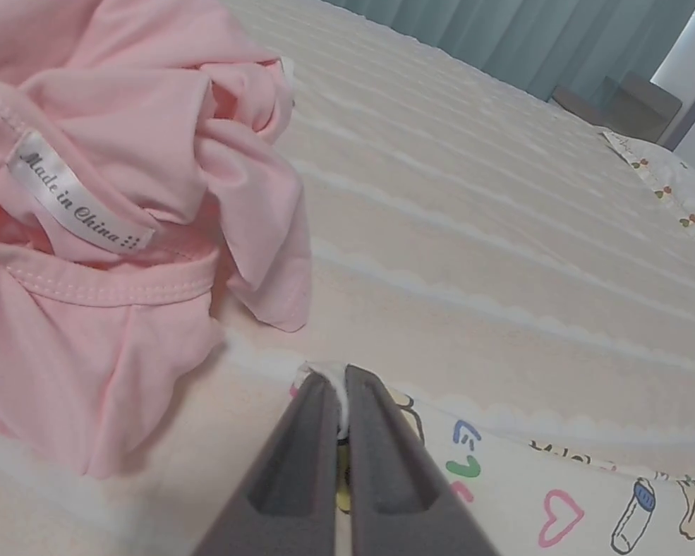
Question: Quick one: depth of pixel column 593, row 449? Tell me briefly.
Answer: Depth: 18.9 centimeters.

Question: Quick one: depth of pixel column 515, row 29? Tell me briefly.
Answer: Depth: 102.1 centimeters.

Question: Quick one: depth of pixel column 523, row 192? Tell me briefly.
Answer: Depth: 39.1 centimeters.

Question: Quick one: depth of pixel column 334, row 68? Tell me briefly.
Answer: Depth: 43.9 centimeters.

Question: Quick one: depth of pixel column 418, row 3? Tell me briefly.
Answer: Depth: 97.2 centimeters.

